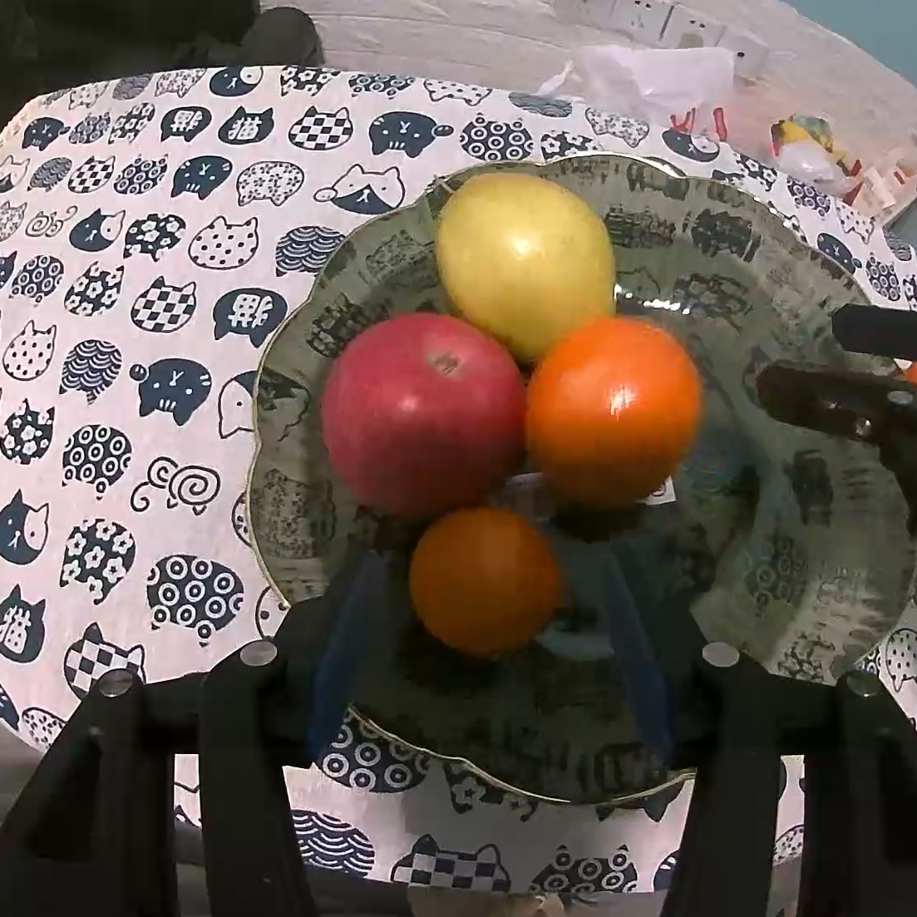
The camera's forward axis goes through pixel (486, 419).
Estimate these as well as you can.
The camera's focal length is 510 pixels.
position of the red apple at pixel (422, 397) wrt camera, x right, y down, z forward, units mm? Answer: -18, -8, 147
